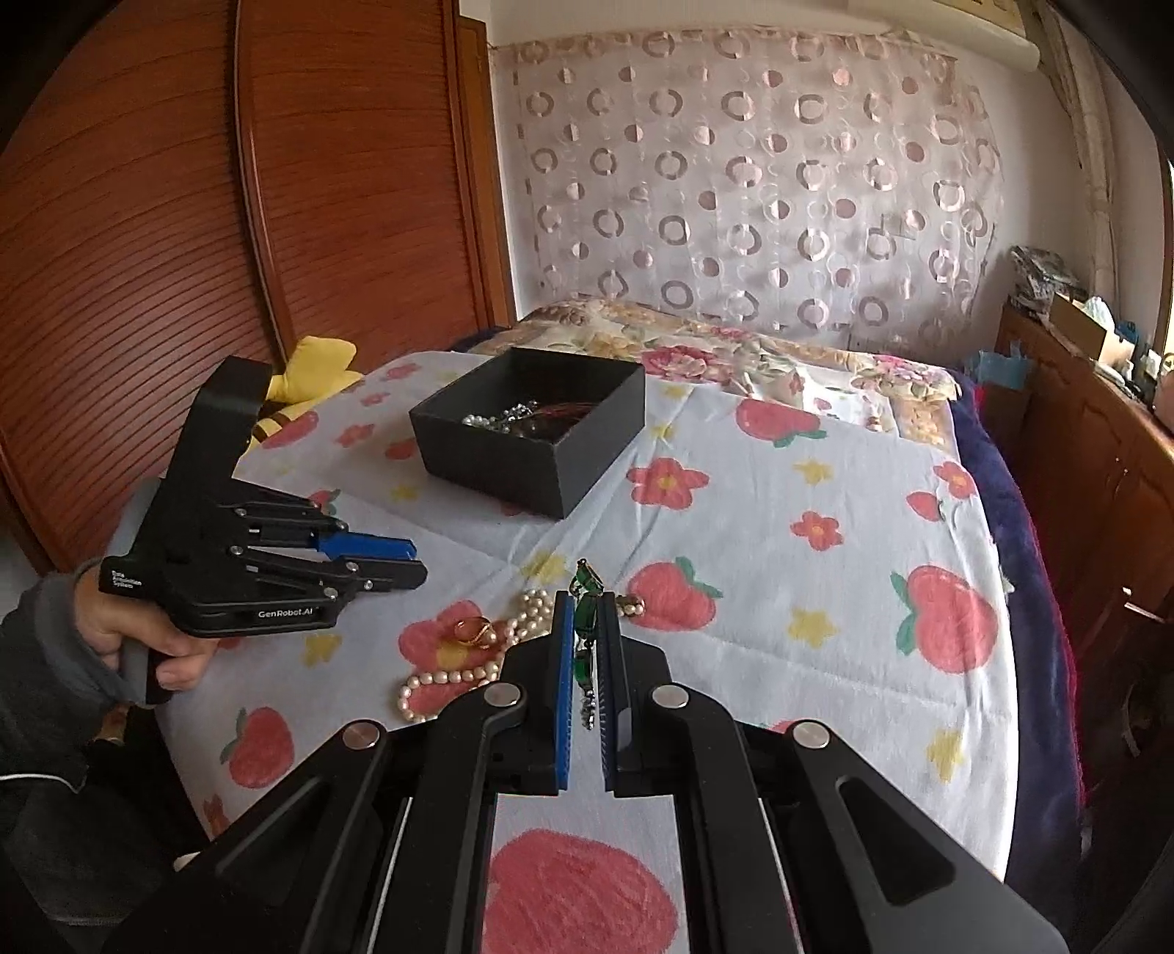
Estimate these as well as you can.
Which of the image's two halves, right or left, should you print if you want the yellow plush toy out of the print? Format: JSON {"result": "right"}
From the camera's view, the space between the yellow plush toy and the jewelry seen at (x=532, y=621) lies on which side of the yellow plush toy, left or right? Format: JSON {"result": "right"}
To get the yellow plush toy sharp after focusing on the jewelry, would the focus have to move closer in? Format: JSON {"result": "no"}
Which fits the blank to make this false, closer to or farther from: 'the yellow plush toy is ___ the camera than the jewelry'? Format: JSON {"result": "closer to"}
